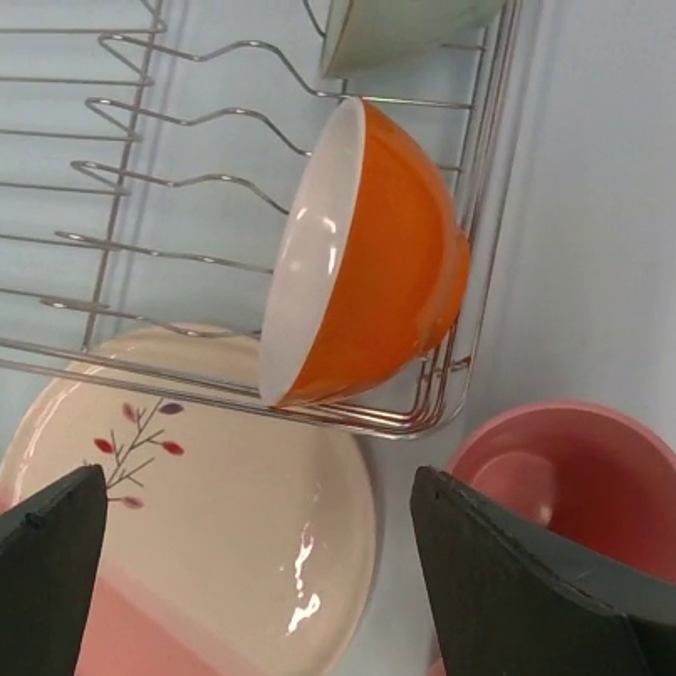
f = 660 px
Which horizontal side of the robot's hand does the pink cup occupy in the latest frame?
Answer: right
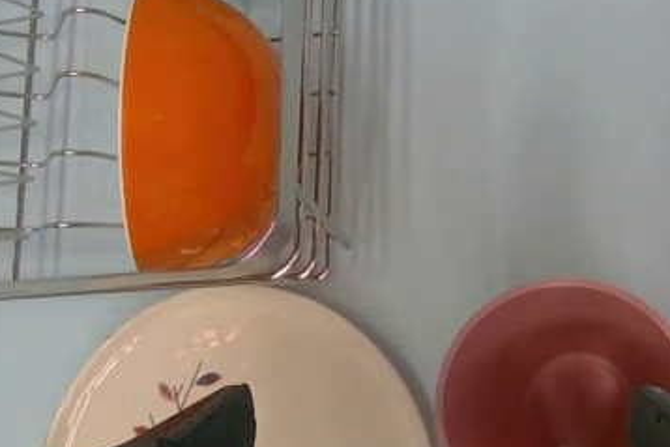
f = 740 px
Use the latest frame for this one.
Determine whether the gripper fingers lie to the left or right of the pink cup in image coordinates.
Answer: left
